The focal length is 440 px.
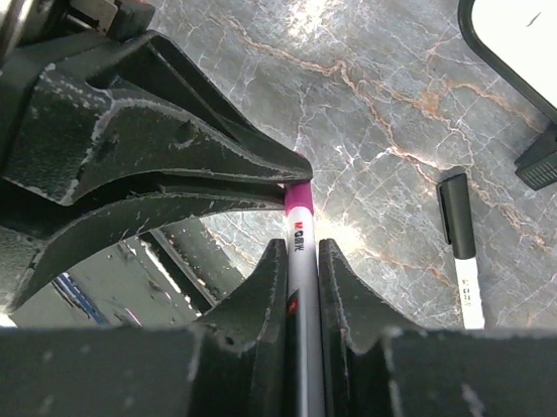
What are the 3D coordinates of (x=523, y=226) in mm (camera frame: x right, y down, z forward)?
(120, 9, 205)

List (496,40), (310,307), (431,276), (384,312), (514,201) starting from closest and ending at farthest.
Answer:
(384,312) → (310,307) → (496,40) → (514,201) → (431,276)

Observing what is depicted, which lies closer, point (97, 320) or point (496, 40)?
point (496, 40)

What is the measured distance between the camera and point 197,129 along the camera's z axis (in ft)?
0.388

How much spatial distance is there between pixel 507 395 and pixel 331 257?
92 millimetres

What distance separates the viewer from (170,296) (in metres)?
0.268

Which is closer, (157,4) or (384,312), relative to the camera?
(384,312)

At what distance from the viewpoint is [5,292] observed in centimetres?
8.9

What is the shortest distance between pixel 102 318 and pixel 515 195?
249 mm

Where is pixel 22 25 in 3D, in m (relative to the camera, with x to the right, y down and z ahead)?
(-0.043, -0.031, 0.077)

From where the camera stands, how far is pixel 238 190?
0.156 metres

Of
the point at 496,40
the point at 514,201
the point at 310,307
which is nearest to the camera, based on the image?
the point at 310,307

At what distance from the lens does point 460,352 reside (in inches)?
1.28

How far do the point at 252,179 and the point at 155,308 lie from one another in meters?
0.153

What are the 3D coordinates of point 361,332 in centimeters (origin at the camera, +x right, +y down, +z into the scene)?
(1.4, 2.1, 7.4)

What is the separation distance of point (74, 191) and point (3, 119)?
1.6 centimetres

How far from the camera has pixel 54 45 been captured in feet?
0.280

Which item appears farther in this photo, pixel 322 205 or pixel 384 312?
pixel 322 205

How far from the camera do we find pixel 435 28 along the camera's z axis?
0.627 ft

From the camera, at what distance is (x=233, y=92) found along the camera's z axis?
8.80 inches

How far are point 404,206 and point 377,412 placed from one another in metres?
0.187

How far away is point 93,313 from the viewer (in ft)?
0.925
